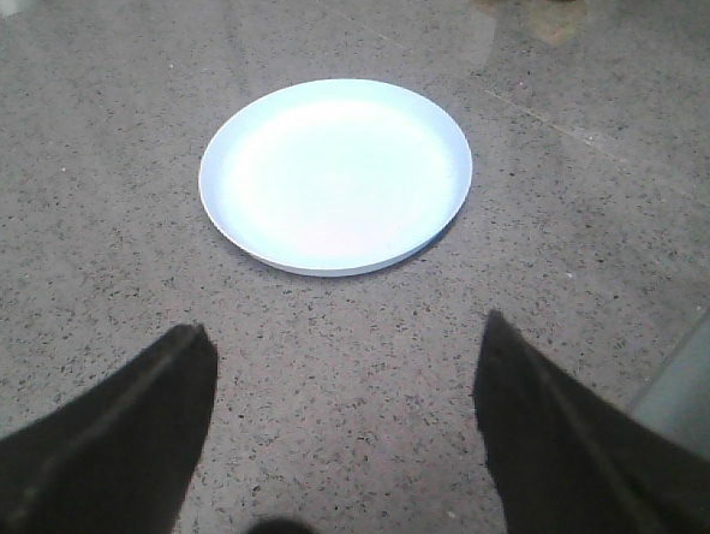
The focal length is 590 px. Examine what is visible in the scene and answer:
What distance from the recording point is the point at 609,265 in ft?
1.168

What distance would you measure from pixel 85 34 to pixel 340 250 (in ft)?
1.220

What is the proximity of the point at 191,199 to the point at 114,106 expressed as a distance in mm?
139

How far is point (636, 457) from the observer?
75 mm

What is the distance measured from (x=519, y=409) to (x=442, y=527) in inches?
7.77

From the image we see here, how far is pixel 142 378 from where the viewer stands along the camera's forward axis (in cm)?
9.2

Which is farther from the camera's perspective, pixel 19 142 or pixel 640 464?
pixel 19 142

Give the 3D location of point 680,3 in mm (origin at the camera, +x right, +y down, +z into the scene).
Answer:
(290, -235, 521)

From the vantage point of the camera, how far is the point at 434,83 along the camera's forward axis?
0.473 metres

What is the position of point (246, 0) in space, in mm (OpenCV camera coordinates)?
(-107, -263, 570)

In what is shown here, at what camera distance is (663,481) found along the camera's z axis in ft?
0.231

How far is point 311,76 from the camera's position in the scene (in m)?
0.488

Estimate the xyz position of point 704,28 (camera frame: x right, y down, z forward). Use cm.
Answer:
(29.5, -20.2, 49.5)

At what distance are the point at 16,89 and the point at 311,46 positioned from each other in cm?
25.8

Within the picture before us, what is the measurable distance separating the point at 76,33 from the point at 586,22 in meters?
0.471

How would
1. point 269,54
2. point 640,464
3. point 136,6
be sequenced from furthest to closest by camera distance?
1. point 136,6
2. point 269,54
3. point 640,464

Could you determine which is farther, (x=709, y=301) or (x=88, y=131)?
(x=88, y=131)

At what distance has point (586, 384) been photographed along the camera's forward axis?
1.024ft

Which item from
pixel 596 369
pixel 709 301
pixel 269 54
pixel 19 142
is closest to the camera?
pixel 596 369

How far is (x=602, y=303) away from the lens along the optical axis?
34.0 cm

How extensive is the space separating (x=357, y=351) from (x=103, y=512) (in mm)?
252

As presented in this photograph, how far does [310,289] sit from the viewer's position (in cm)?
35.6
